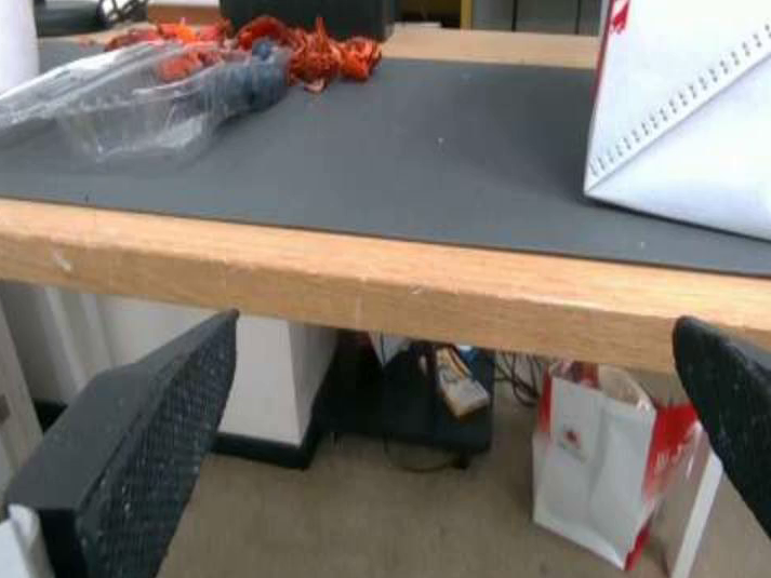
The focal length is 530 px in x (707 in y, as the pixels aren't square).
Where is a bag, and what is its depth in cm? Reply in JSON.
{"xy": [611, 444], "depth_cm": 99.2}
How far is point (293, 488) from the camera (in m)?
1.21
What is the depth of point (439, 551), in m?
1.10
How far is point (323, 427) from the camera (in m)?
1.29
